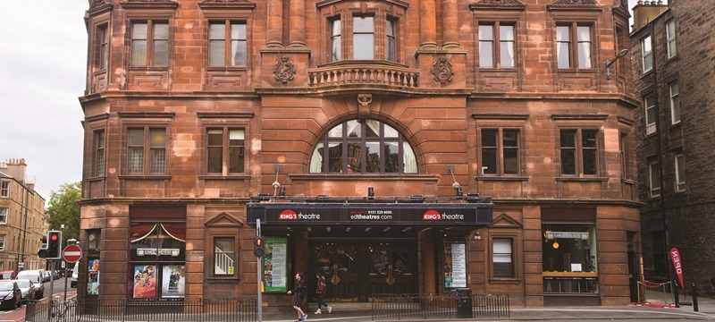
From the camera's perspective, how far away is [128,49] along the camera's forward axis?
28.0m

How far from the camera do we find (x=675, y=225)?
34.5 m

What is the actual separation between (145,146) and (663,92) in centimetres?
2537

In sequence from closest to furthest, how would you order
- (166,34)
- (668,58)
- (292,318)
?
1. (292,318)
2. (166,34)
3. (668,58)

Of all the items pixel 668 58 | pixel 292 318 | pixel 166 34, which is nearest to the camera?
pixel 292 318

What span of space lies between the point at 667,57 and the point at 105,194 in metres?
27.5

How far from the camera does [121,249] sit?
1060 inches

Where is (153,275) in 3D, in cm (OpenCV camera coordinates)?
(-791, 441, 2706)

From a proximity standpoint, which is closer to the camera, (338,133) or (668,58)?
(338,133)

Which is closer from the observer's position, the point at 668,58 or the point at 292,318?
the point at 292,318

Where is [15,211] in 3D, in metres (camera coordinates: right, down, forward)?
(-37.91, 5.60, 77.50)

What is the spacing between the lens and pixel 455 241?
26.7 metres

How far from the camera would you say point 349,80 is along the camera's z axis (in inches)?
1041

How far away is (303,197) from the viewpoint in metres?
24.6

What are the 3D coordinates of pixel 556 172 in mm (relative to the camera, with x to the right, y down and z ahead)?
(7963, 447, 27984)

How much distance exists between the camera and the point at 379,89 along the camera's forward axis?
86.1 ft

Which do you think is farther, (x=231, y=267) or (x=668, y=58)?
(x=668, y=58)

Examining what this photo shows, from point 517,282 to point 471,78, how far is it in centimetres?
827

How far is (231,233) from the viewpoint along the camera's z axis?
2706cm

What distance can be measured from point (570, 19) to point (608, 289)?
36.1 feet

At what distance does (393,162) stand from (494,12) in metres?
7.61

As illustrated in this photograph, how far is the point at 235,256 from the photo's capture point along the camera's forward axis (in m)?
27.0

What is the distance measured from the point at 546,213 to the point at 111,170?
17327 millimetres
